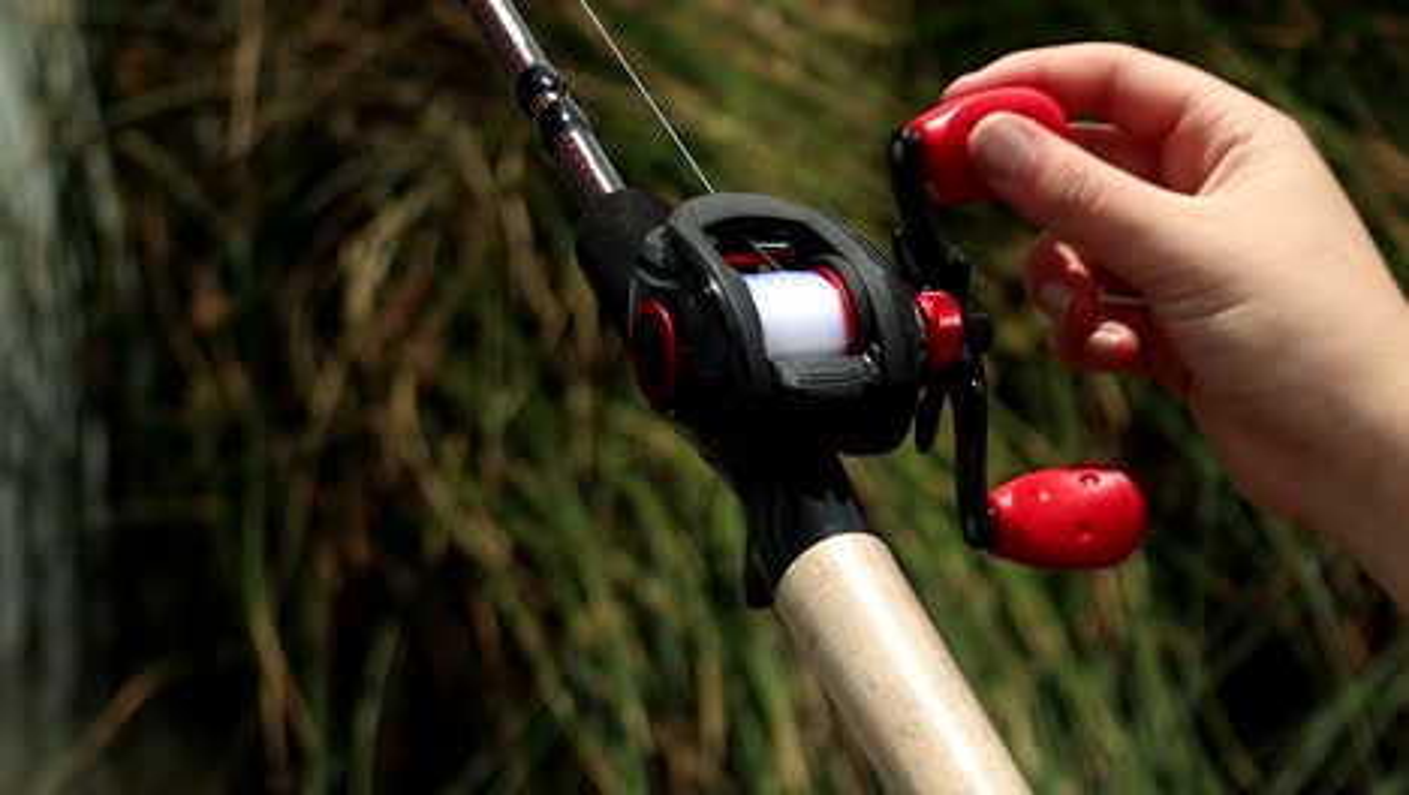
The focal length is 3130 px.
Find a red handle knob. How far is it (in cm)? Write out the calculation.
Pixel: (1067, 519)
Edges: (998, 522), (1142, 513)
Size in pixels = sqrt((1142 - 998)^2 + (522 - 513)^2) = 144 px
Actual size ≈ 3.2 cm
Depth = focal length * actual size / size in pixels = 3130 * 3.2 / 144 = 69.6 cm
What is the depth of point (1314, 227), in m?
0.796
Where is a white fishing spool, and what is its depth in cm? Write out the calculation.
Pixel: (802, 314)
Edges: (745, 281), (853, 341)
Size in pixels = sqrt((853 - 745)^2 + (341 - 281)^2) = 124 px
Actual size ≈ 2.5 cm
Depth = focal length * actual size / size in pixels = 3130 * 2.5 / 124 = 63.1 cm
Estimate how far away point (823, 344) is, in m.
0.641
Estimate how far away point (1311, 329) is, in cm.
79.1
